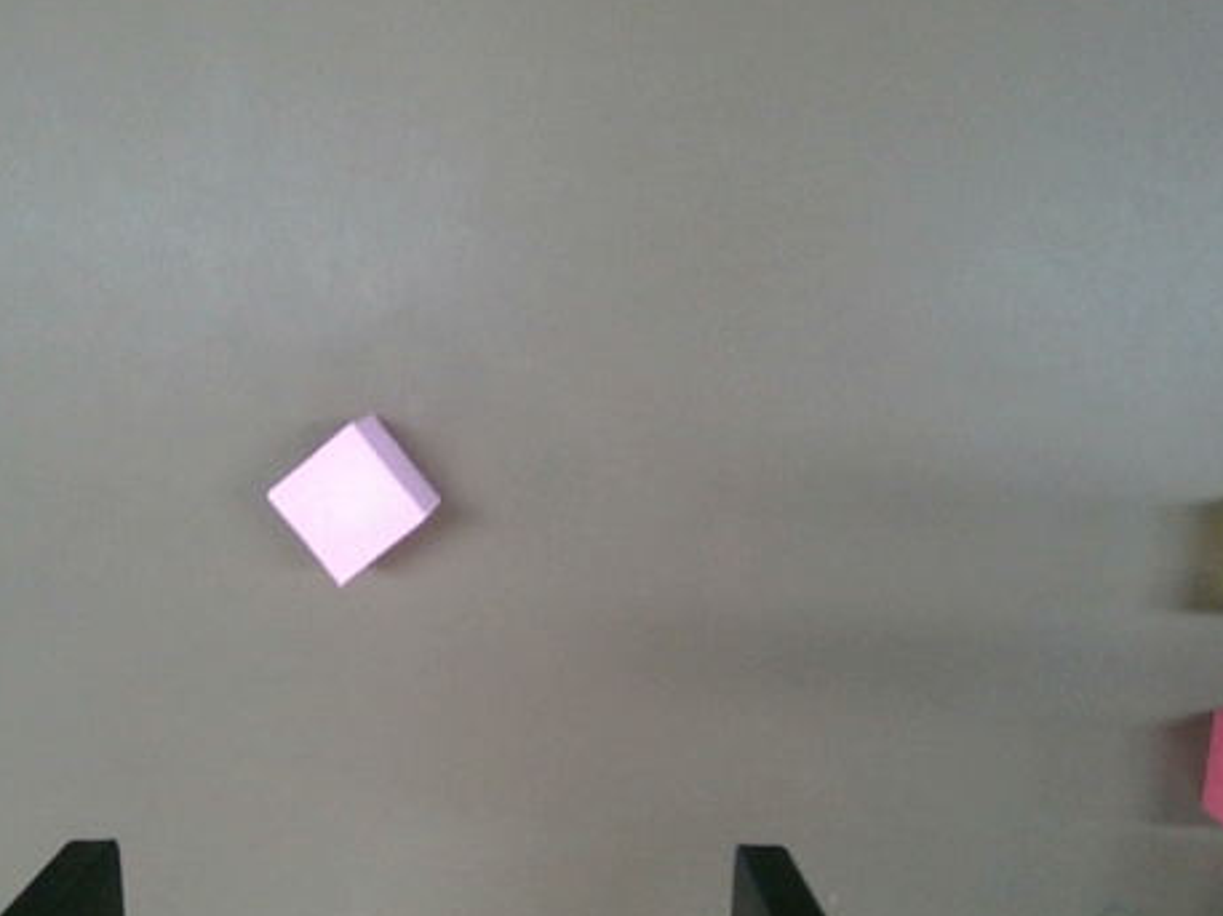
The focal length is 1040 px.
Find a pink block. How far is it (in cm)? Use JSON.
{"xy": [356, 495], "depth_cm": 53.6}
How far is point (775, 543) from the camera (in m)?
0.58
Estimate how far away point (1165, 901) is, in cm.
59.8
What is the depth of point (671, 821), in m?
0.61
